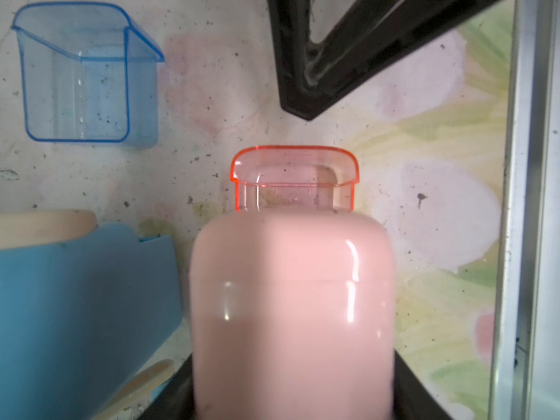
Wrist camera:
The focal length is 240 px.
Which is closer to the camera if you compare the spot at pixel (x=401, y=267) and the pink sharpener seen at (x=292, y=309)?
the pink sharpener seen at (x=292, y=309)
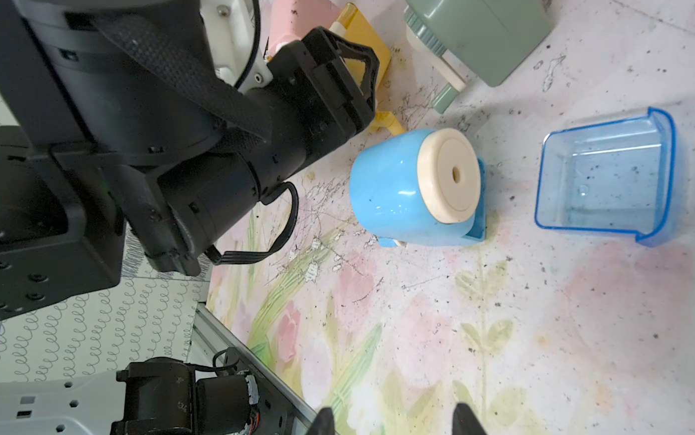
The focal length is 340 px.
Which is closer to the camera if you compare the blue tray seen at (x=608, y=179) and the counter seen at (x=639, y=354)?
the counter
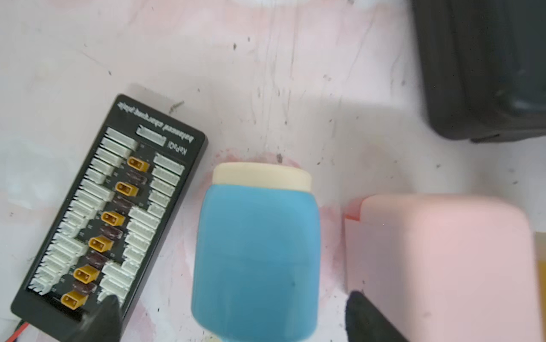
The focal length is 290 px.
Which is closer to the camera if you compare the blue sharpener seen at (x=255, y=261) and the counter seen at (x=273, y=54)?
the blue sharpener
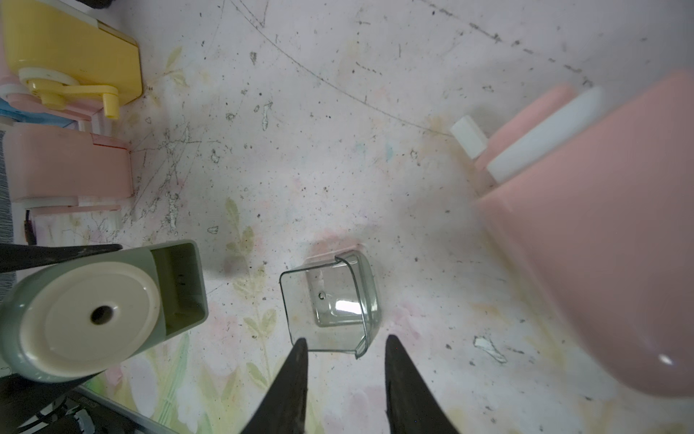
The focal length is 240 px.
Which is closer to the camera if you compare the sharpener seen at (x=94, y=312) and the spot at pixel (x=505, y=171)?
the spot at pixel (x=505, y=171)
